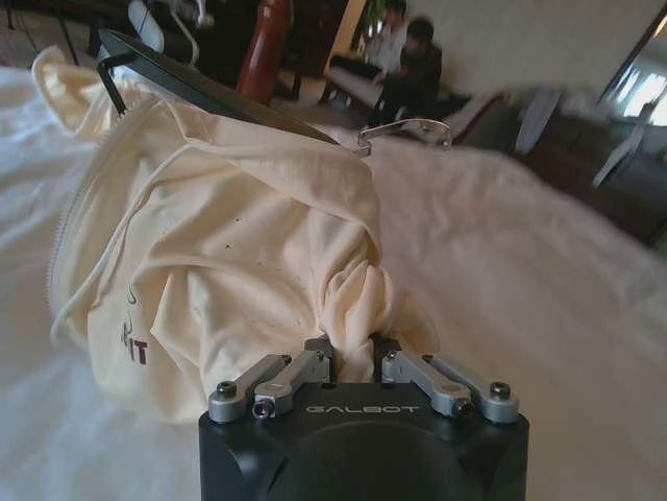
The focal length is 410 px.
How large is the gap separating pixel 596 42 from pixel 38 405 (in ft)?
12.989

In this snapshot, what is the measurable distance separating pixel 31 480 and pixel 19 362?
71mm

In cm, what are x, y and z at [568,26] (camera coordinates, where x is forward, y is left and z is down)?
(318.4, -188.9, -179.3)

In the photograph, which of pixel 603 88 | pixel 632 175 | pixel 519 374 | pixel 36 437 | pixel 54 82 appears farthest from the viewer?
pixel 603 88

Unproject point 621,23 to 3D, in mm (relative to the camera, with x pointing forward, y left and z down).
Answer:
(2943, -2129, -1677)

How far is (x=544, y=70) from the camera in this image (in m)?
3.337

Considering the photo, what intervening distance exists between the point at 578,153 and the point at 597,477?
288.0 cm

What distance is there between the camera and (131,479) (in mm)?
221

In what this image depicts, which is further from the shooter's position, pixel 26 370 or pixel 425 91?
pixel 425 91

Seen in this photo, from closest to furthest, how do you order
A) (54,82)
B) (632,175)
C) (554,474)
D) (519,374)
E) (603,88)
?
(554,474)
(519,374)
(54,82)
(632,175)
(603,88)

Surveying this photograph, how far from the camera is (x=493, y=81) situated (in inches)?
144.38

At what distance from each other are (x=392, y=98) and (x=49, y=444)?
359.3 cm

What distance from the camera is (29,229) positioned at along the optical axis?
36.9 centimetres

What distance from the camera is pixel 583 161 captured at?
8.827ft

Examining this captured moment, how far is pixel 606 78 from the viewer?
3.035 meters

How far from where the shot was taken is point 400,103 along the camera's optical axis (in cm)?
348.1

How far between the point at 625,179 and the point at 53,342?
309.8 cm

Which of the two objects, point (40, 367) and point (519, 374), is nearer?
point (40, 367)

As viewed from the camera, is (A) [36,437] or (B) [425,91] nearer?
(A) [36,437]

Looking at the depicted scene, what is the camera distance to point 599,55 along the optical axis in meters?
3.050

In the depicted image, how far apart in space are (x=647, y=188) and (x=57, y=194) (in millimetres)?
3026

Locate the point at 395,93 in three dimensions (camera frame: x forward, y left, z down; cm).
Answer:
(344.7, -56.2, -135.9)

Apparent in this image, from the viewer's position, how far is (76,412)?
0.236m
